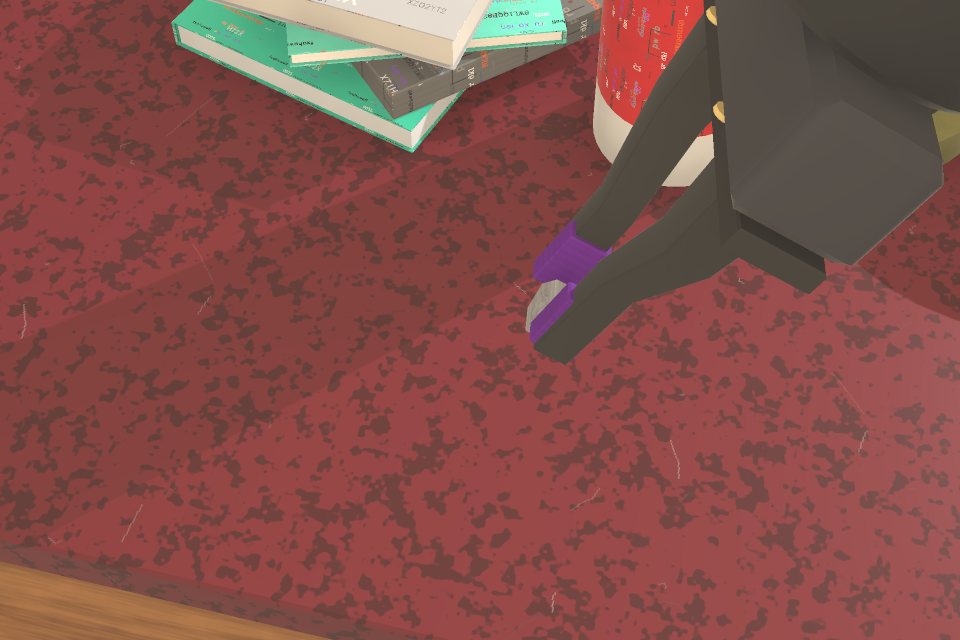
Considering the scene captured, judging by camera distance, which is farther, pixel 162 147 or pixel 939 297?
pixel 162 147

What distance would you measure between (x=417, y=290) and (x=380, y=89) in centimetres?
12.1

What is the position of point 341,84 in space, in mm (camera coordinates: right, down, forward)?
(-78, -133, 875)

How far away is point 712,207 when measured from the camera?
0.31 meters

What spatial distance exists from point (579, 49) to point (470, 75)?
85 mm

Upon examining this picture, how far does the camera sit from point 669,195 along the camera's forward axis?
85.2 centimetres

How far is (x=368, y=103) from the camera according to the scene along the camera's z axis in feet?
2.84

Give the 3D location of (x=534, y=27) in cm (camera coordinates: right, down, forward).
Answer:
(3.0, -16.1, 85.8)

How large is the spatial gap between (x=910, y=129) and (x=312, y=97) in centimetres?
64.0

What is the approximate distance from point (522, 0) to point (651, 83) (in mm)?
114

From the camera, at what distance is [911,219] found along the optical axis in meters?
0.84

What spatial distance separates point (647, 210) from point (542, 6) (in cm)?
13.0

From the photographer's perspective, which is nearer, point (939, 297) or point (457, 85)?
point (939, 297)

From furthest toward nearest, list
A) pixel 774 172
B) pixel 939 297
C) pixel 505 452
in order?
pixel 939 297 > pixel 505 452 > pixel 774 172

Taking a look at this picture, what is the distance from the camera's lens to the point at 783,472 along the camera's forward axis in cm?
75.1

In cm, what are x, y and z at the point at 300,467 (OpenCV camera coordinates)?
(-8.7, 7.2, 75.4)

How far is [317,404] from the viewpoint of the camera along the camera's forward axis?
77.4 cm

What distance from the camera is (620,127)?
83.7 cm

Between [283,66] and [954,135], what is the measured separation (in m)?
0.37

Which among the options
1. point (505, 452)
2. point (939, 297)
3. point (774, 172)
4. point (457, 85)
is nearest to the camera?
point (774, 172)

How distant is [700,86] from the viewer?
0.35 m

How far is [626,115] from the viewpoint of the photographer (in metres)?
0.83

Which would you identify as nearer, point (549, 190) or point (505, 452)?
point (505, 452)
